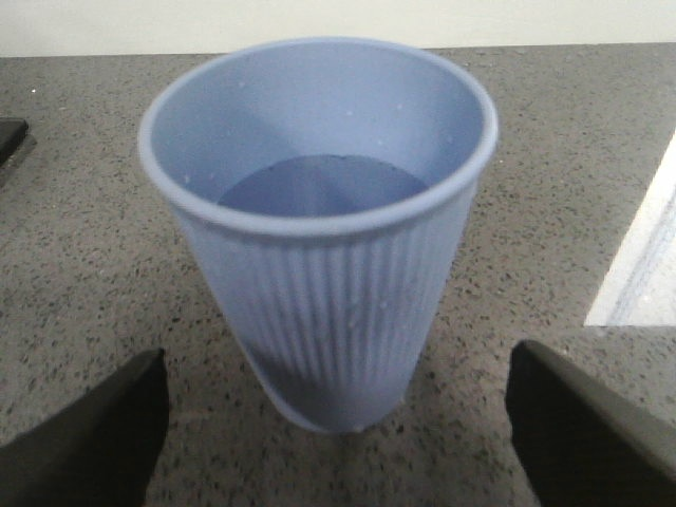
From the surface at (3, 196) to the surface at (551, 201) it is 11.3 inches.
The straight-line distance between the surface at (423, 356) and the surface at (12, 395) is 6.0 inches.
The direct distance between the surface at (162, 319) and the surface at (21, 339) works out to 2.2 inches.
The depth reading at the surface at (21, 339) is 8.2 inches.
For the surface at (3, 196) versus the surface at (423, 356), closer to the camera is the surface at (423, 356).
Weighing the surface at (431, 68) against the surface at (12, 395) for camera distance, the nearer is the surface at (431, 68).
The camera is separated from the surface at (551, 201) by 10.2 inches.
